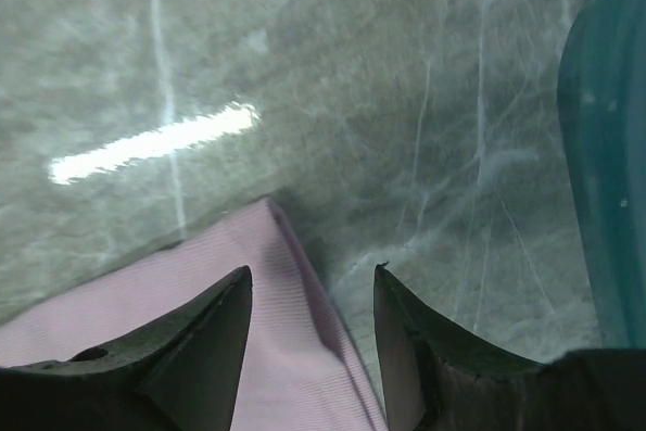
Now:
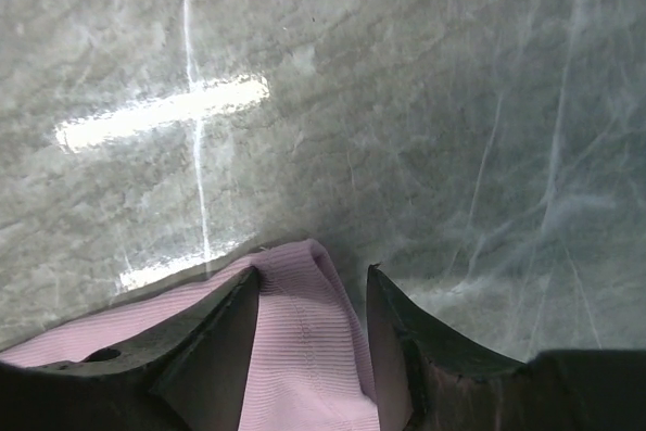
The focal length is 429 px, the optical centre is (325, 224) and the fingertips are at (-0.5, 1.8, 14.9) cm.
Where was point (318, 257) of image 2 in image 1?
[277, 218]
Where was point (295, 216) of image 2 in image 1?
[259, 183]
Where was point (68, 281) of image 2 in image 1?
[55, 258]
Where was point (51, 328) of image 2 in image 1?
[38, 304]
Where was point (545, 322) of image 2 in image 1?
[492, 273]
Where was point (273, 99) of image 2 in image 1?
[233, 77]
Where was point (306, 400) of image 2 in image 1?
[275, 358]
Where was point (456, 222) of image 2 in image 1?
[402, 180]
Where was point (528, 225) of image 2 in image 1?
[465, 180]
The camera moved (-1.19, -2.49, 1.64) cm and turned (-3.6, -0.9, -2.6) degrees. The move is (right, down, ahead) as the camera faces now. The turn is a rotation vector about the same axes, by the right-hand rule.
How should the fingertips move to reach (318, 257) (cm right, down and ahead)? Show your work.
Match in image 1: (277, 218)
Lens distortion: small
With the camera's turn undone = (277, 218) rotated by (3.6, 0.9, 2.6) degrees = (285, 189)
Shift in y = 189 - 257 = -68 px
Pixels from centre = 189 - 224 = -35 px
Depth = (focal length * move down - pixels from centre * move ahead) / shift = (429 * (-2.49) - (-35) * 1.64) / (-68) = (-1068.21 - (-57.4)) / (-68) = -1010.81 / (-68) = 14.9 cm
Right of the camera = (x - centre x) * depth / focal length = (318 - 325) * 14.9 / 429 = -0.2 cm
Down from the camera = (y - centre y) * depth / focal length = (257 - 224) * 14.9 / 429 = 1.1 cm
From the fingertips = (right, down, depth) - fingertips = (-0.2, 1.1, 14.9) - (-0.5, 1.8, 14.9) = (0.3, -0.7, 0.0) cm
Between the fingers? maybe
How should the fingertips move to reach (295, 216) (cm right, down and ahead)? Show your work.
Match in image 1: (259, 183)
Lens distortion: small
With the camera's turn undone = (259, 183) rotated by (3.6, 0.9, 2.6) degrees = (268, 153)
Shift in y = 153 - 216 = -63 px
Pixels from centre = 153 - 224 = -71 px
Depth = (focal length * move down - pixels from centre * move ahead) / shift = (429 * (-2.49) - (-71) * 1.64) / (-63) = (-1068.21 - (-116.44)) / (-63) = -951.77 / (-63) = 15.1 cm
Right of the camera = (x - centre x) * depth / focal length = (295 - 325) * 15.1 / 429 = -1.1 cm
Down from the camera = (y - centre y) * depth / focal length = (216 - 224) * 15.1 / 429 = -0.3 cm
From the fingertips = (right, down, depth) - fingertips = (-1.1, -0.3, 15.1) - (-0.5, 1.8, 14.9) = (-0.6, -2.1, 0.2) cm
Between the fingers? no
